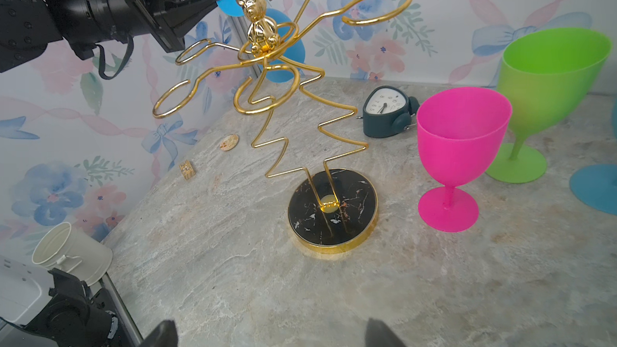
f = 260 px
1. With sorted(objs, key=lambda o: -o.x), would the white cup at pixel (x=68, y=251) appear before or after a detection at the image's centre column?
after
2. A person stands in front of the camera, facing it. Which of their hands, right or left, is farther from the white cup?
left
